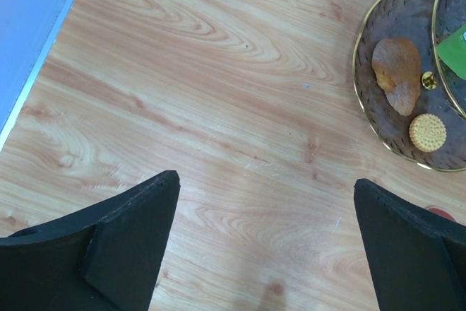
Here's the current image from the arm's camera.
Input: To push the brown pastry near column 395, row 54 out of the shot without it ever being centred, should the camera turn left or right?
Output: left
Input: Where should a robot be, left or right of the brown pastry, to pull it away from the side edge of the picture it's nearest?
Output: left
